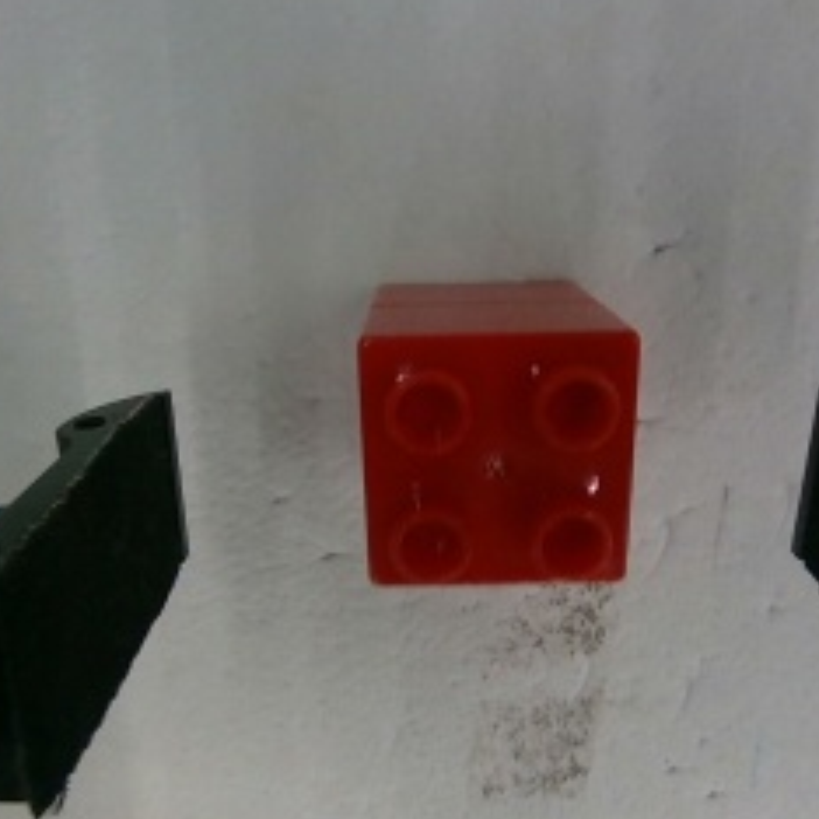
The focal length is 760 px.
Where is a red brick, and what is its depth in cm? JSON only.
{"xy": [498, 435], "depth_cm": 8.7}
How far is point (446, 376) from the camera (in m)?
0.085
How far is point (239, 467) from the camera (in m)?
0.131
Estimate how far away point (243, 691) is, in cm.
14.4
